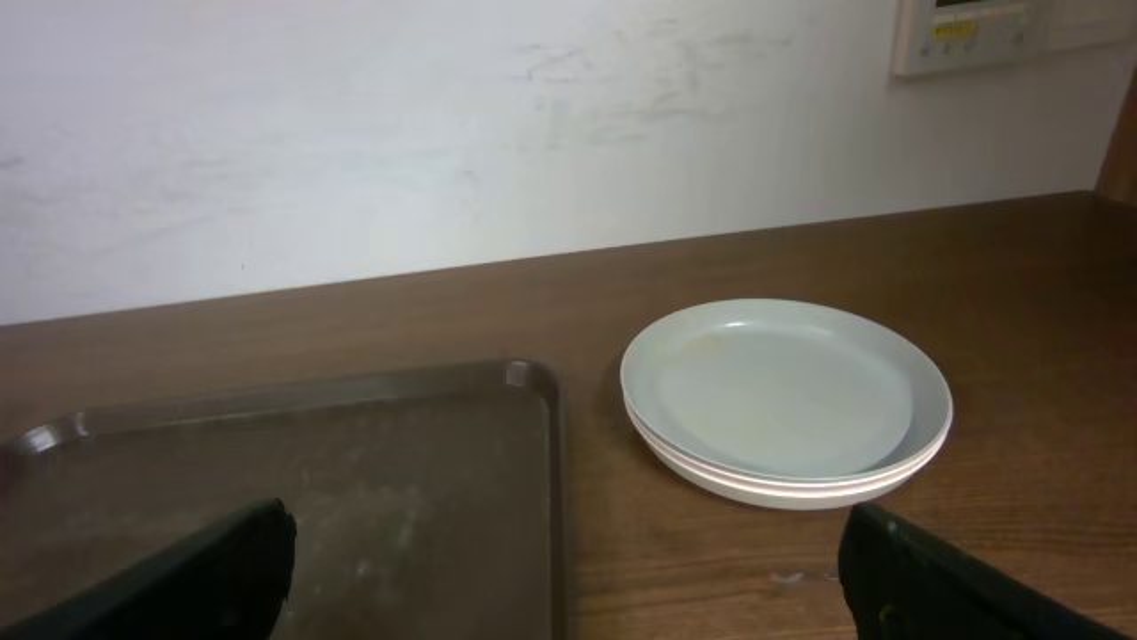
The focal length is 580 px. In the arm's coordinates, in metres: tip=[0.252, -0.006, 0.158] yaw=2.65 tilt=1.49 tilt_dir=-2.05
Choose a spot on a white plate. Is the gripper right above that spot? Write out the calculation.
White plate: pixel (775, 384)
Where the gripper would land: below the picture
Offset right in the picture ≈ 0.116 m
Offset up in the picture ≈ 0.245 m
Picture right, in the arm's axes = (cos(yaw), sin(yaw)) = (cos(2.65), sin(2.65)) = (-0.882, 0.472)
Picture up, in the arm's axes = (-sin(yaw), cos(yaw)) = (-0.472, -0.882)
Move = offset right * picture right + offset up * picture up = 0.116 * (-0.882, 0.472) + 0.245 * (-0.472, -0.882) = (-0.218, -0.161) m
Goal = tip + move = (0.252, -0.006) + (-0.218, -0.161) = (0.034, -0.167) m
Length of the move = sqrt((-0.218)^2 + (-0.161)^2) = 0.271 m
Lined up (within 0.02 m)? 0.271 >= 0.02, so no
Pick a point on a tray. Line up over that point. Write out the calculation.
Tray: pixel (404, 459)
Where the gripper would land: below the picture
Offset right in the picture ≈ -0.127 m
Offset up in the picture ≈ 0.209 m
Picture right, in the arm's axes = (cos(yaw), sin(yaw)) = (cos(2.65), sin(2.65)) = (-0.882, 0.472)
Picture up, in the arm's axes = (-sin(yaw), cos(yaw)) = (-0.472, -0.882)
Move = offset right * picture right + offset up * picture up = -0.127 * (-0.882, 0.472) + 0.209 * (-0.472, -0.882) = (0.013, -0.244) m
Goal = tip + move = (0.252, -0.006) + (0.013, -0.244) = (0.265, -0.250) m
Length of the move = sqrt(0.013^2 + (-0.244)^2) = 0.244 m
Already lined up (within 0.02 m)? 0.244 >= 0.02, so no
